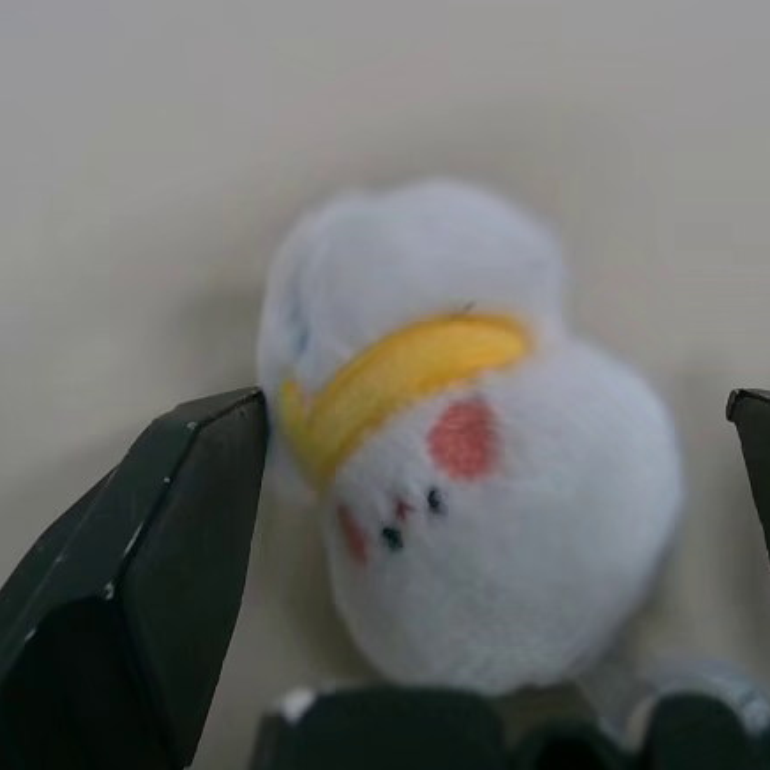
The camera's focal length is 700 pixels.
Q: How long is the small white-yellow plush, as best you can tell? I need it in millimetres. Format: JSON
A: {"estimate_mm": 72}
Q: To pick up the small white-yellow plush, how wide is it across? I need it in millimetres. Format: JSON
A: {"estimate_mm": 43}
